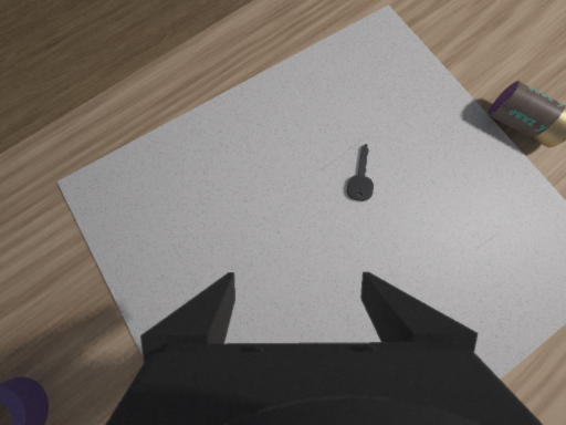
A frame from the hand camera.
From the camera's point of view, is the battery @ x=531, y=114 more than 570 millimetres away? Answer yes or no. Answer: No
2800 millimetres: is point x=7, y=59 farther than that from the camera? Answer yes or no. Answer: No
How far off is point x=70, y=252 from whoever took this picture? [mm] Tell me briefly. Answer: Estimated at 231 millimetres.
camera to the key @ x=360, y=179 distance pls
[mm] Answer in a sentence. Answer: Its depth is about 245 millimetres.
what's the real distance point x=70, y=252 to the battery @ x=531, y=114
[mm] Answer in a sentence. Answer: It comes to 416 millimetres.
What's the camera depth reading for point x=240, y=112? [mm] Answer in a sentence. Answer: Point x=240, y=112 sits about 262 millimetres away.
